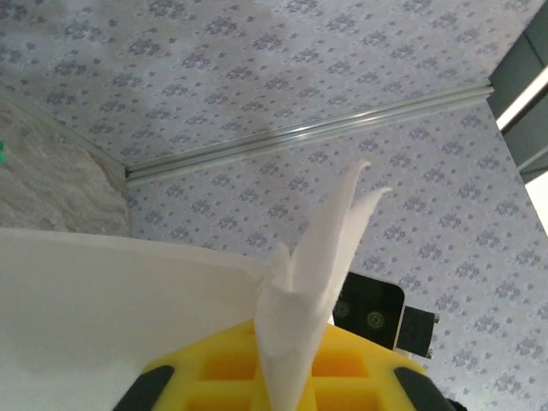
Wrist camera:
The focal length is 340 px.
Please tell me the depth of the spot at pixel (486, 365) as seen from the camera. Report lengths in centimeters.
68.8

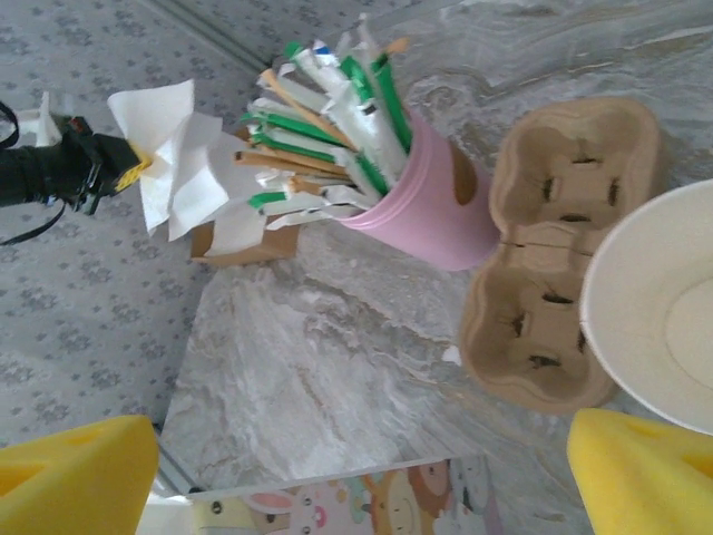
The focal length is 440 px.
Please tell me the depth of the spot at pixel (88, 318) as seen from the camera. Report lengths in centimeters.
71.6

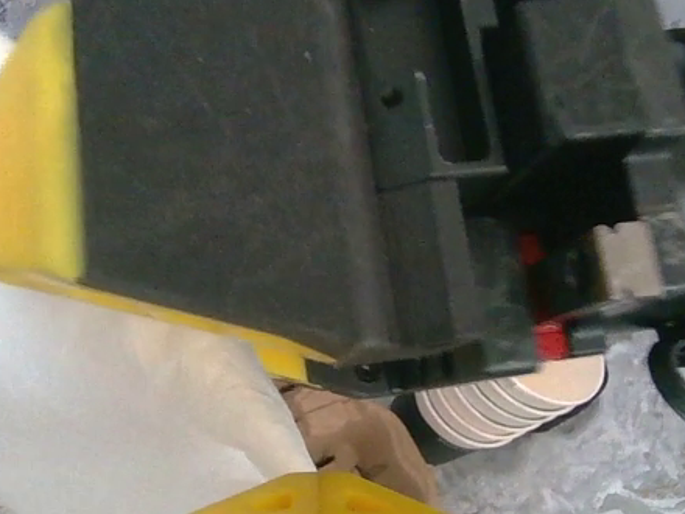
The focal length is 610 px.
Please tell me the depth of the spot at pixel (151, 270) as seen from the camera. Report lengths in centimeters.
6.4

